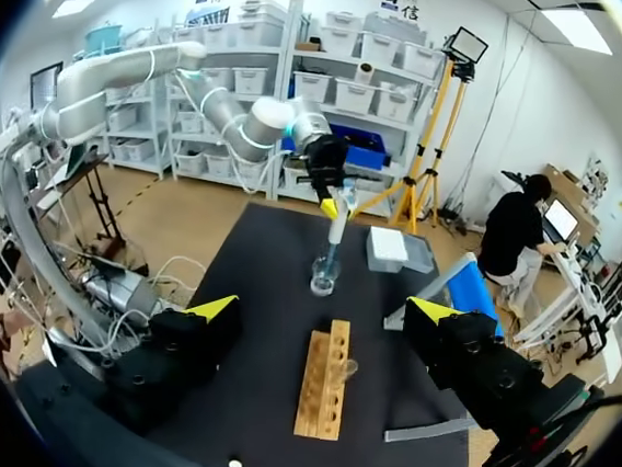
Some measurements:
**Question:** Is the spot at pixel (482, 236) at a shallower depth than the spot at pixel (292, 31)?
A. Yes
B. No
**Answer:** B

**Question:** From the camera, how far is the spot at pixel (161, 300)?
A. 110.5 cm
B. 57.2 cm
C. 213.5 cm
**Answer:** A

**Question:** How far is the spot at pixel (258, 269) from where the picture was taken?
A. 43.1 cm
B. 61.4 cm
**Answer:** B

**Question:** From this vantage point, how far off is the spot at pixel (369, 232)?
A. 34.1 cm
B. 16.1 cm
C. 72.1 cm
D. 7.6 cm
**Answer:** C

**Question:** Which lies at a shorter distance from the camera: the spot at pixel (286, 47) or the spot at pixel (129, 226)?
A. the spot at pixel (129, 226)
B. the spot at pixel (286, 47)
**Answer:** B

**Question:** Say how far the spot at pixel (369, 232) is from the spot at pixel (292, 31).
A. 156.2 cm
B. 233.1 cm
**Answer:** A

**Question:** How much distance lies between the spot at pixel (258, 269) and the spot at pixel (129, 226), point to point?
A. 181.7 cm
B. 99.1 cm
C. 333.2 cm
D. 610.8 cm
**Answer:** A

